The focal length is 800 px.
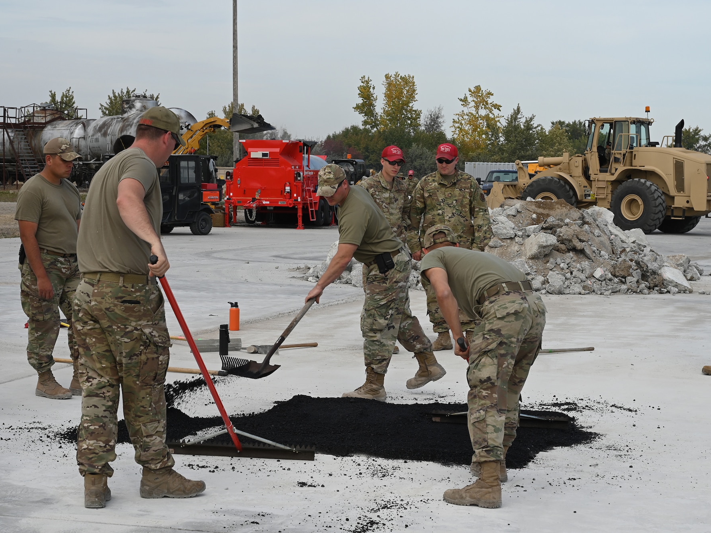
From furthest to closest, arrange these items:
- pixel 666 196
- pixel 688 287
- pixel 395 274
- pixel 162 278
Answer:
pixel 666 196, pixel 688 287, pixel 395 274, pixel 162 278

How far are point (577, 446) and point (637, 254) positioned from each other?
920 centimetres

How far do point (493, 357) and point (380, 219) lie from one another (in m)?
2.08

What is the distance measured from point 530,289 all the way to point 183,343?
4906mm

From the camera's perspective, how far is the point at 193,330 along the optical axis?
8.96 m

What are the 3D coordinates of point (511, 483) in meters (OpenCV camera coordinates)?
(0.85, 1.19, 4.38)

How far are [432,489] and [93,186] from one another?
2.34 metres

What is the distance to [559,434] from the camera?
525cm

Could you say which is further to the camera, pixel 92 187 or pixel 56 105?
pixel 56 105

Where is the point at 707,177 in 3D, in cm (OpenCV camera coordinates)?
(1031, -261, 2343)

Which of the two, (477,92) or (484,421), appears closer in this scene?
(484,421)

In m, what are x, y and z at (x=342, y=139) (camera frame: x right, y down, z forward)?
(-1.12, -10.92, 69.33)

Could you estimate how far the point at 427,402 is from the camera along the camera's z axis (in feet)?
19.9

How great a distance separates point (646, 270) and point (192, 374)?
888 cm

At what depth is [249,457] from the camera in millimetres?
4724

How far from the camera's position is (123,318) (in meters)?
3.90

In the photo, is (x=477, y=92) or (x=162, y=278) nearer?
(x=162, y=278)

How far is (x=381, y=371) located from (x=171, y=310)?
5.25m

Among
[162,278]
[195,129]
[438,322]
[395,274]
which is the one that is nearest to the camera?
[162,278]

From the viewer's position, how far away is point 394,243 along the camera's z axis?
19.9ft

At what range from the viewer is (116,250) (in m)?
3.91

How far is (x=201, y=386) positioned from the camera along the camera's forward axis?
6368mm

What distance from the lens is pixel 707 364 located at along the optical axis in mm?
7492
